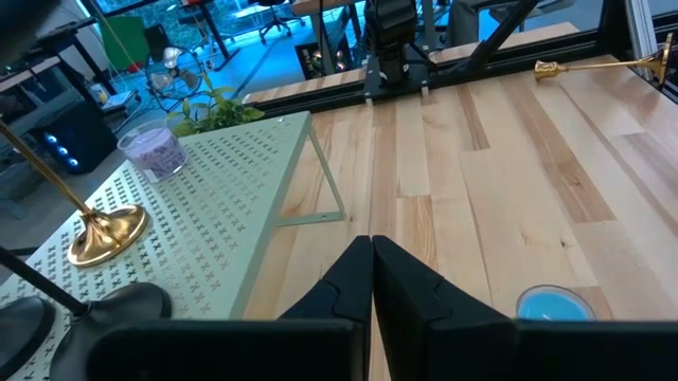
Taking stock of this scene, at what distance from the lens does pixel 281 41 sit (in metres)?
4.117

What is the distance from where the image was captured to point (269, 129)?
36.9 centimetres

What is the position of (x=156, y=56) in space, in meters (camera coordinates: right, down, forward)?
(-2.183, -1.628, 4.017)

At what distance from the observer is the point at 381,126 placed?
62.3 cm

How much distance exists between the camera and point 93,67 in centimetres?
368.2

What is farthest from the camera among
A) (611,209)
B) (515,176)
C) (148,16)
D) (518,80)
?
(148,16)

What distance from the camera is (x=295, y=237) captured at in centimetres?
46.4

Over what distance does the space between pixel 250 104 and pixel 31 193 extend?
3.857 metres

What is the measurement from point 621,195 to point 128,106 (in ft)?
14.853

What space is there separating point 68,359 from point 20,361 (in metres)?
0.056

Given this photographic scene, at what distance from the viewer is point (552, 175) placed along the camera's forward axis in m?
0.420

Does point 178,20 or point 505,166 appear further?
point 178,20

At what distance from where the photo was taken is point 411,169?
19.84 inches

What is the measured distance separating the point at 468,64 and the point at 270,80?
110.82 inches

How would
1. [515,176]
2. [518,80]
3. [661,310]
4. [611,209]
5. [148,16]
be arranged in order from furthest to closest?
1. [148,16]
2. [518,80]
3. [515,176]
4. [611,209]
5. [661,310]

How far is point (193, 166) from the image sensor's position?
354 millimetres

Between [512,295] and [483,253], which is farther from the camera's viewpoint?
[483,253]

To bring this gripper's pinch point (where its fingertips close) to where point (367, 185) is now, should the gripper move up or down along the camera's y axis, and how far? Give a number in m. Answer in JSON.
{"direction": "up", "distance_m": 0.032}

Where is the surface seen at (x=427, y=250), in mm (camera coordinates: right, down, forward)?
(98, 63, 389)

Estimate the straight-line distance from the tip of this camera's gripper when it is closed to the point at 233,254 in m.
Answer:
0.153

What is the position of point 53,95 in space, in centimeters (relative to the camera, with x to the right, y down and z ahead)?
(-298.4, -102.4, 352.2)

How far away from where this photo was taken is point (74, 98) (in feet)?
11.374

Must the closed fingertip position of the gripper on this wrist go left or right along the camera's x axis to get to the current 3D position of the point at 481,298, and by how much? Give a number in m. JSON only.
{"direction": "right", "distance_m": 0.124}

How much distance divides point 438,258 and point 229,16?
4.606 metres

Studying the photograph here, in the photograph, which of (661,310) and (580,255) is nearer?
(661,310)

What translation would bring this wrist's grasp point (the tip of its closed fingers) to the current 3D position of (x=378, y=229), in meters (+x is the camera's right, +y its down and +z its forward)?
(0.037, 0.025, 0.324)

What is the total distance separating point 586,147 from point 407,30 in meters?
0.345
